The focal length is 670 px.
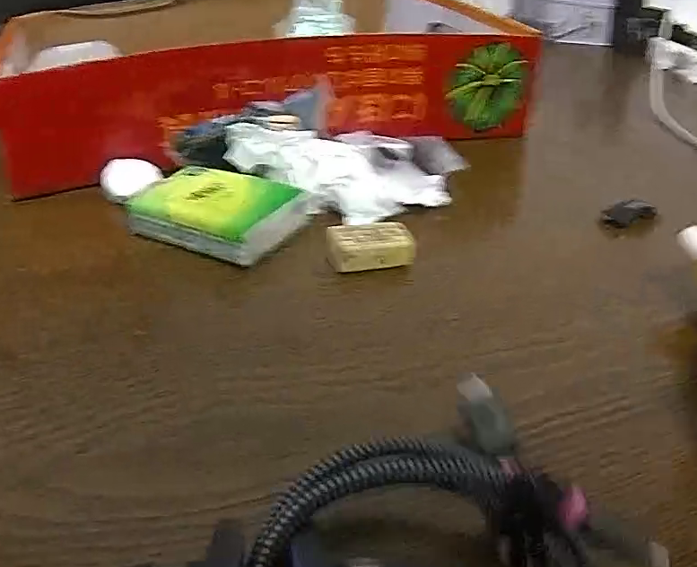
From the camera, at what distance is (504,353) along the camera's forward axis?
0.786 ft

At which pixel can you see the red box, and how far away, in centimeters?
(106, 106), 32.0 centimeters

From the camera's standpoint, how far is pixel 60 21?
1.566ft

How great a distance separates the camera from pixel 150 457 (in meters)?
0.19

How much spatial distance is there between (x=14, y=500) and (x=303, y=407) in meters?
0.10

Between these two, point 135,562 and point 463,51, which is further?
point 463,51

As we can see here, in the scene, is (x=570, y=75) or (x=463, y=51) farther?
(x=570, y=75)

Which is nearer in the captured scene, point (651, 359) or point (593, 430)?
point (593, 430)

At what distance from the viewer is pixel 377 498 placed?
18.0 centimetres

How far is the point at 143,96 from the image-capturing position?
32.5 centimetres

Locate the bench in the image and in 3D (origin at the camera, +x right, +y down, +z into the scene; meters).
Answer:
(2, 398), at (-0.118, 0.037, 0.205)

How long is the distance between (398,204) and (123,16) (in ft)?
1.07

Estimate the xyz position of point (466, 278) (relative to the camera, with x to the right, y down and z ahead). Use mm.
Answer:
(49, -3, 280)

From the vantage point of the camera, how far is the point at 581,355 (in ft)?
0.79

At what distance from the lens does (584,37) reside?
74.6cm

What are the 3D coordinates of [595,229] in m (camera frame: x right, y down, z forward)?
(0.127, -0.030, 0.329)

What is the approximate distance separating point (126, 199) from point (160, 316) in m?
0.07

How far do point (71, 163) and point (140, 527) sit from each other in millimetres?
228

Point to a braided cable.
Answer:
(387, 466)

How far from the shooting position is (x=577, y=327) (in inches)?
10.07
